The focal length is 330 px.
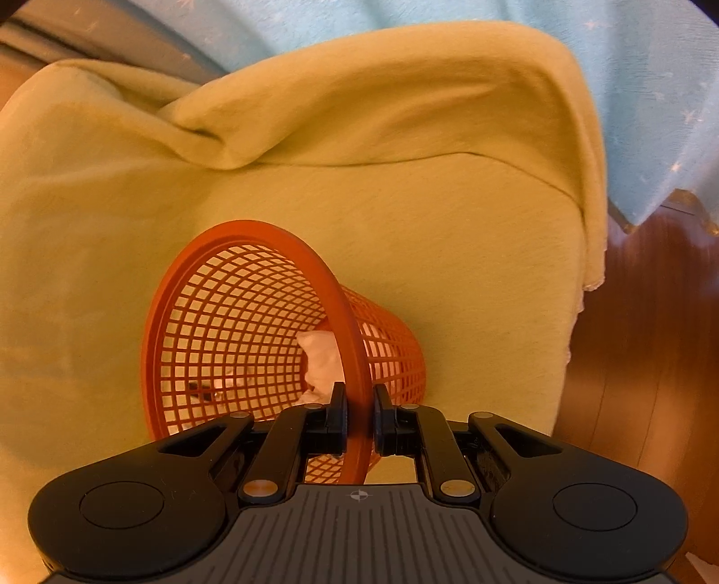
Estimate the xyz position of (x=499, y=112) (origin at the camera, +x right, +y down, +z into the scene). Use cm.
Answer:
(14.1, -19.6, 26.8)

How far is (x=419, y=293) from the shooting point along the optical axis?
35.1 cm

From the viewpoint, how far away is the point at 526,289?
12.29 inches

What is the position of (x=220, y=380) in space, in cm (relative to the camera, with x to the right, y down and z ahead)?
(-10.1, 5.1, 23.1)

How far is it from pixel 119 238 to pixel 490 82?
0.509 m

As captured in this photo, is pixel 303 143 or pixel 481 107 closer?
pixel 481 107

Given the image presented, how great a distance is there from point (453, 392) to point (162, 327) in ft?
0.868

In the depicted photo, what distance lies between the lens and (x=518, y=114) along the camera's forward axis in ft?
0.851

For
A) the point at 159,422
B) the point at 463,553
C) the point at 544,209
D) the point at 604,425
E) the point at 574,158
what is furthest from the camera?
the point at 604,425

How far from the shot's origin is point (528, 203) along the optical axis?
320mm

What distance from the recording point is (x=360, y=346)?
120mm

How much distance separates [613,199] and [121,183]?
0.855 m

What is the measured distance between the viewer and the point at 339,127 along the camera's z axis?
0.359m

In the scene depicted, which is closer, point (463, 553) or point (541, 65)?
point (463, 553)

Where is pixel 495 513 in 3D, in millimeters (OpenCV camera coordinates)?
(24, 35, 47)

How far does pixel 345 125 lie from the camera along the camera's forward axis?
352 mm

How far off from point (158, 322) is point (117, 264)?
336mm

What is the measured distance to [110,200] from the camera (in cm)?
37.0

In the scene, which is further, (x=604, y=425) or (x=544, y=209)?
(x=604, y=425)

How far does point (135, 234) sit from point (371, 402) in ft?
1.589

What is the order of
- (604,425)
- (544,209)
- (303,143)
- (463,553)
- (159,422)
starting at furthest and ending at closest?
1. (604,425)
2. (303,143)
3. (544,209)
4. (159,422)
5. (463,553)

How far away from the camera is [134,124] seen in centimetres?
34.7

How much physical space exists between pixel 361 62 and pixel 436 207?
0.179m
